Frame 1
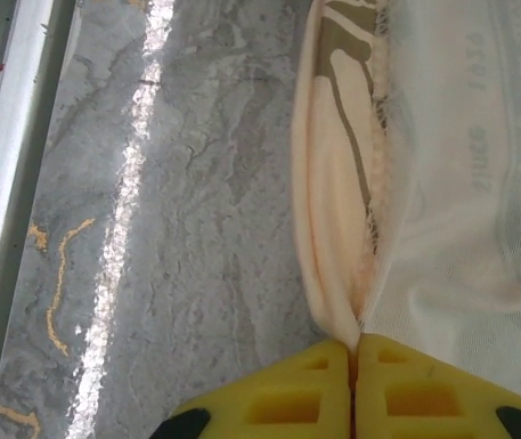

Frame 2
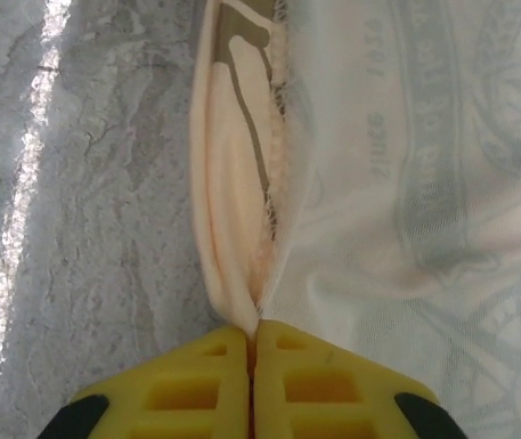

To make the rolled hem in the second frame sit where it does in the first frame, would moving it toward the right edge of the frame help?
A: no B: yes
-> B
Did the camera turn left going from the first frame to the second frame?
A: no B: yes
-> A
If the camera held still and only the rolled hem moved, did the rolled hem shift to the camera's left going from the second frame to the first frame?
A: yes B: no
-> B
